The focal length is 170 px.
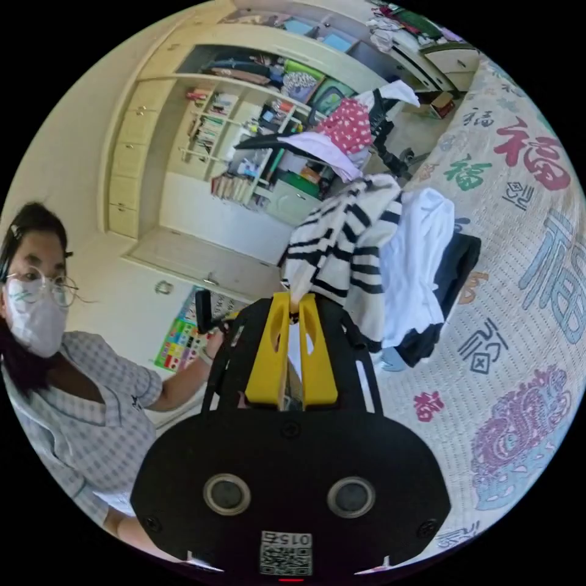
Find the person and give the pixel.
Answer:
(73, 378)

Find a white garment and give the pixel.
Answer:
[421,268]

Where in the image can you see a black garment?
(461, 262)

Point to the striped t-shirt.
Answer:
(348, 244)

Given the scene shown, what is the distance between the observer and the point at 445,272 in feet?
0.578

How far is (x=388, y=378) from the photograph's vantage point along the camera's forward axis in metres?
0.202
